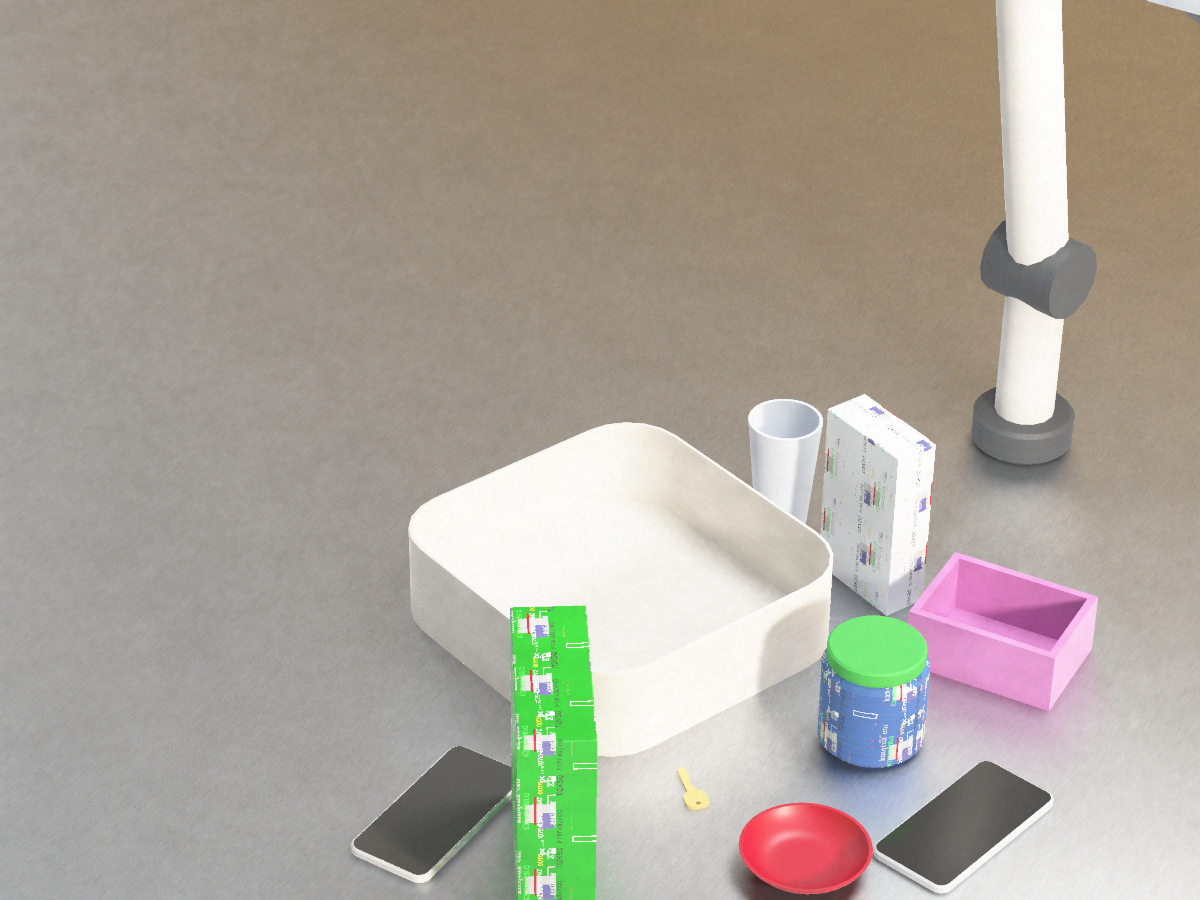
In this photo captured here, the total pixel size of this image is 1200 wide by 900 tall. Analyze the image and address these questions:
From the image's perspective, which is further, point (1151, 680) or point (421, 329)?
point (421, 329)

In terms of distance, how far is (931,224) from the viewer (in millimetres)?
3395

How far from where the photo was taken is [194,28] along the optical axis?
3.759 meters

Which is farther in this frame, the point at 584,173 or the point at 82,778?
the point at 584,173

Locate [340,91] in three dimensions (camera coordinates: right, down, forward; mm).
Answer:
(-295, -408, 3632)

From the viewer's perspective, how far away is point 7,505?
9.685 feet

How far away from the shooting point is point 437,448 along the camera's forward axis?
303.6 cm

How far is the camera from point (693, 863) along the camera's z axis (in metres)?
2.551

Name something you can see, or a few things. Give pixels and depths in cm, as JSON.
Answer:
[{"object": "bin", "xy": [1004, 630], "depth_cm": 280.4}, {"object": "cup", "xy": [785, 452], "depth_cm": 286.3}]

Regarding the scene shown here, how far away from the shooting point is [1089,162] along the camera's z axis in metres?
3.510

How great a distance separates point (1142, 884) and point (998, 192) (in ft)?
3.640

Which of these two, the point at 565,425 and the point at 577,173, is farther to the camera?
the point at 577,173

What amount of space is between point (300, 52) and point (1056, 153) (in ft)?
3.841

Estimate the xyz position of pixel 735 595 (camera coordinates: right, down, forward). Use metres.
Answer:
(0.121, 0.130, 2.842)

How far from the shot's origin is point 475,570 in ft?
9.416

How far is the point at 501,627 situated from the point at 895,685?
0.337 meters

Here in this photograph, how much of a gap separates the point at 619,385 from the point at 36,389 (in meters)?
0.569

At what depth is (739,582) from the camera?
2859 mm
